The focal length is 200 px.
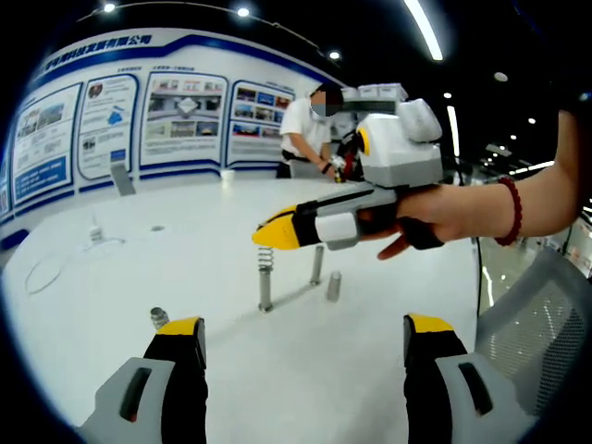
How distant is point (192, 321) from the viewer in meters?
0.090

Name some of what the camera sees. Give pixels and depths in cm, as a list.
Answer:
- bare pin [318,265]: 26.3 cm

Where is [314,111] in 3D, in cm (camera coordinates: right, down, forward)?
(10.9, -90.3, 134.5)

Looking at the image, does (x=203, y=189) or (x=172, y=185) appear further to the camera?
(x=172, y=185)

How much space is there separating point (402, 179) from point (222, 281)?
0.252m

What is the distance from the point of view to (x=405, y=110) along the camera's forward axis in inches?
4.57

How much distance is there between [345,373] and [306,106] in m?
1.597

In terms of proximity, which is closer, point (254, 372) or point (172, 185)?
point (254, 372)

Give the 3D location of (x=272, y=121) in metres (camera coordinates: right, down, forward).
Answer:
(-0.384, -1.415, 2.351)

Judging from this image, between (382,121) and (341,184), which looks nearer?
(382,121)

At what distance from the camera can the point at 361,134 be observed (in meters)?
0.152

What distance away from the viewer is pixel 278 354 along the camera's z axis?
0.158m

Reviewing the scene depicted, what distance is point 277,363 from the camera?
149 millimetres

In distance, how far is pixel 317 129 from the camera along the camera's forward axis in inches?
57.75

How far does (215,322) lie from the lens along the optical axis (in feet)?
0.604

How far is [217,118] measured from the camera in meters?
1.840

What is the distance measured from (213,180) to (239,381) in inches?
90.86

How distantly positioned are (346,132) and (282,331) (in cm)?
272.6
